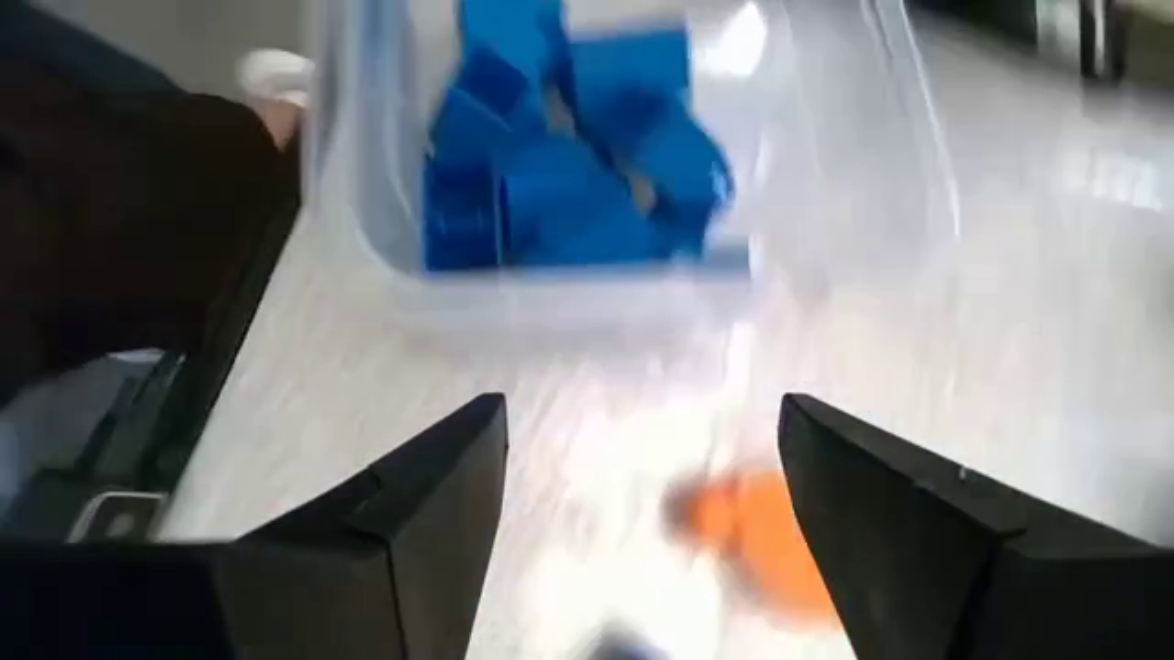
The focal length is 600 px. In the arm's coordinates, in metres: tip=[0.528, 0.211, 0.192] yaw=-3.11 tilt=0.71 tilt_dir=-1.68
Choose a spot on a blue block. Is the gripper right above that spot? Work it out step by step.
Blue block: pixel (620, 65)
Spot straight below the gripper: (563, 497)
Gap right in the image: about 0.020 m
Gap up in the image: about 0.201 m
Image right, in the arm's axes = (cos(yaw), sin(yaw)) = (cos(-3.11), sin(-3.11)) = (-1.000, -0.032)
Image up, in the arm's axes = (-sin(yaw), cos(yaw)) = (0.032, -1.000)
Move = gap right * image right + gap up * image up = 0.020 * (-1.000, -0.032) + 0.201 * (0.032, -1.000) = (-0.014, -0.202) m
Target = tip + move = (0.528, 0.211) + (-0.014, -0.202) = (0.514, 0.009) m
Distance to move = sqrt((-0.014)^2 + (-0.202)^2) = 0.202 m
Lined up (within 0.02 m)? 0.202 >= 0.02, so no
